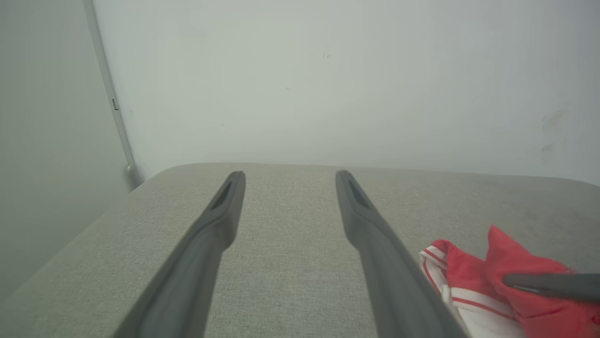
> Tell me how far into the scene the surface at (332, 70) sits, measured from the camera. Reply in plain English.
The surface at (332, 70) has a depth from the camera of 66.5 cm.
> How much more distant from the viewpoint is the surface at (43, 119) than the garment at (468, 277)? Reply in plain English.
The front-to-back separation from the garment at (468, 277) back to the surface at (43, 119) is 28.0 cm.
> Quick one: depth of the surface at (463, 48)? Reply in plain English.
The surface at (463, 48) sits 62.6 cm from the camera.
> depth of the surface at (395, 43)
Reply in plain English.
The surface at (395, 43) sits 63.1 cm from the camera.
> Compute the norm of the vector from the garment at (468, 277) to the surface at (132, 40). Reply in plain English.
The surface at (132, 40) lies at a distance from the garment at (468, 277) of about 92.0 cm.
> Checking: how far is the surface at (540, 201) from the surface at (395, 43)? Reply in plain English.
The straight-line distance between the surface at (540, 201) and the surface at (395, 43) is 49.4 cm.
